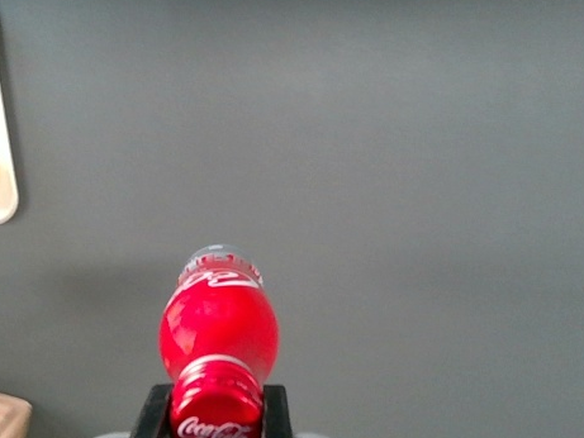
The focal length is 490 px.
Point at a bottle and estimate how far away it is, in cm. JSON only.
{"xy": [217, 327], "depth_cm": 16.6}
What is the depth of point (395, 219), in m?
0.600
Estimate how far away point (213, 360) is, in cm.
14.2
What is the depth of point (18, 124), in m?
0.561
